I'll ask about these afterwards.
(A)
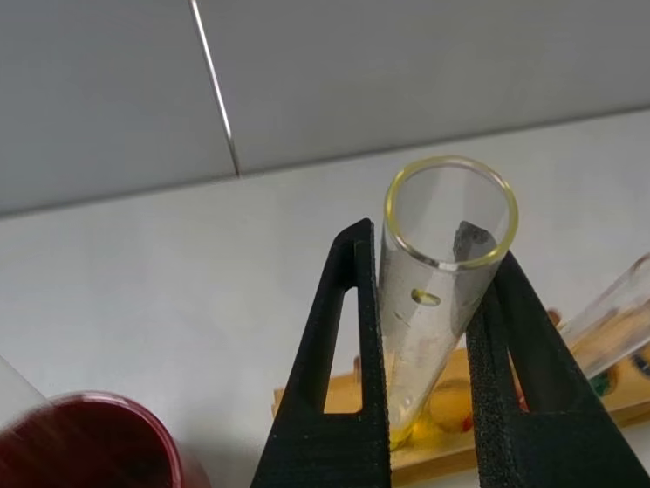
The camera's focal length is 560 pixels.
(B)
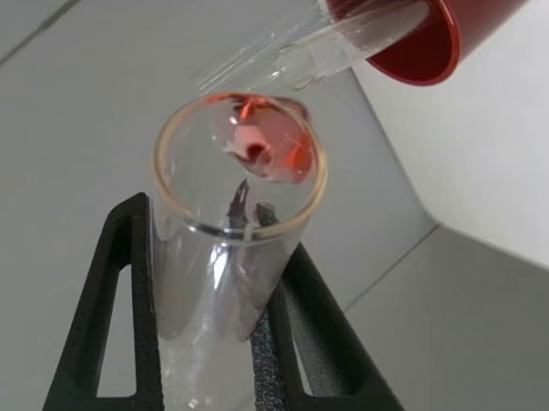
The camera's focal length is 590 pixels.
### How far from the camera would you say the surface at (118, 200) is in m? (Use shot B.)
0.484

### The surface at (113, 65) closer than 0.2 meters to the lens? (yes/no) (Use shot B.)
no

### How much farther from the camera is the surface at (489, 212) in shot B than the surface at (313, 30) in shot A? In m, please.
0.262

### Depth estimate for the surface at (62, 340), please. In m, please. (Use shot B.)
0.496

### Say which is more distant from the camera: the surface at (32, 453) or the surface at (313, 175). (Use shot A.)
surface at (313, 175)

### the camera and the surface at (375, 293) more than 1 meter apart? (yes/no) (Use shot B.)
no

